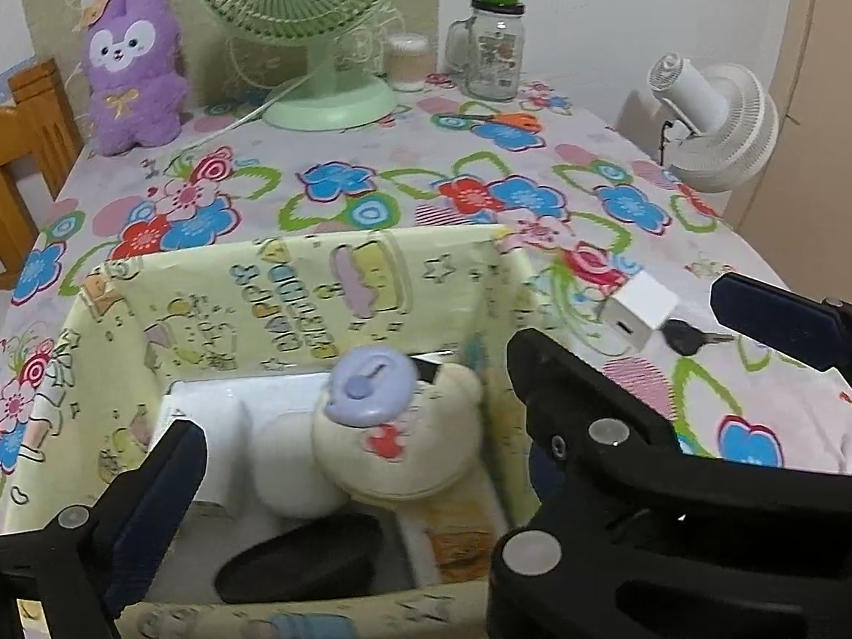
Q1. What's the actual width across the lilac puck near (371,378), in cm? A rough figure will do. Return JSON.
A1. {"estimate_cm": 4}

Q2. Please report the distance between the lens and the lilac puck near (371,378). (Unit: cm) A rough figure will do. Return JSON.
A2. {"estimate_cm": 19}

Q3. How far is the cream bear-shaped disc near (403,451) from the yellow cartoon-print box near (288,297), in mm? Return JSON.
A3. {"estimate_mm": 84}

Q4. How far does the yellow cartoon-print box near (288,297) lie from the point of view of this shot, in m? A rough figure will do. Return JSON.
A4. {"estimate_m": 0.20}

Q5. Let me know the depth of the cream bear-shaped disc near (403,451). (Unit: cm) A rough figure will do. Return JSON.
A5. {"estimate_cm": 18}

